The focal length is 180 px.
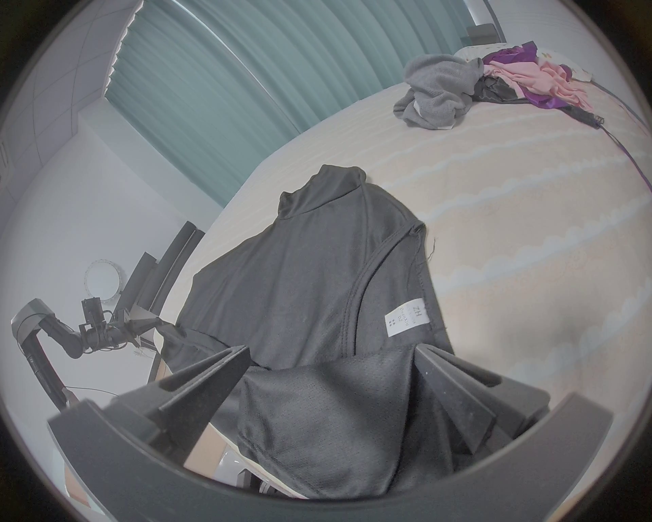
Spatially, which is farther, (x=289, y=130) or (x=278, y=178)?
(x=289, y=130)

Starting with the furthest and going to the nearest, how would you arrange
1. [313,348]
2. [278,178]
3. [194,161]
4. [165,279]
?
[194,161] → [165,279] → [278,178] → [313,348]

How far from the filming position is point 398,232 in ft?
0.517

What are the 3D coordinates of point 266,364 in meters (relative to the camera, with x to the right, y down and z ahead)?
(-0.061, 0.105, 0.158)

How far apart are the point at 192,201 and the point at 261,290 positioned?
2.646 meters

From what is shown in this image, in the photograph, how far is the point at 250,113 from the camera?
49.63 inches

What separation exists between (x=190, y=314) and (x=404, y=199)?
1.650ft

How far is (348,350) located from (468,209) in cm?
16.6

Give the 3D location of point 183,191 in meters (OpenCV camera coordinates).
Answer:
(-1.950, -0.948, 1.902)

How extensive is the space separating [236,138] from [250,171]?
41.8 cm

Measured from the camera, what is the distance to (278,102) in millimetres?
1154

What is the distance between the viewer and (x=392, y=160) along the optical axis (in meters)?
0.248

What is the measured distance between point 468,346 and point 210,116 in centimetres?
231.7

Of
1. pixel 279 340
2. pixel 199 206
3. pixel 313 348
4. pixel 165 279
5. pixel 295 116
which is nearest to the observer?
pixel 313 348

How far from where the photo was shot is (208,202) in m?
2.223

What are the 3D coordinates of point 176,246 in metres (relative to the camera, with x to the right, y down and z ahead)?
(-1.781, -0.175, 1.707)

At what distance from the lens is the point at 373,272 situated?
153mm

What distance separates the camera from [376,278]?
0.492 ft

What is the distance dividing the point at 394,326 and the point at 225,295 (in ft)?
0.955

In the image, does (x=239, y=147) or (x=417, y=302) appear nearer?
(x=417, y=302)

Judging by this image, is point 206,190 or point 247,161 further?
point 206,190

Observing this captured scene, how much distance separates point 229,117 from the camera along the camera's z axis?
1.302 m

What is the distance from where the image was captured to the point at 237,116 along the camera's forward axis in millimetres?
1291
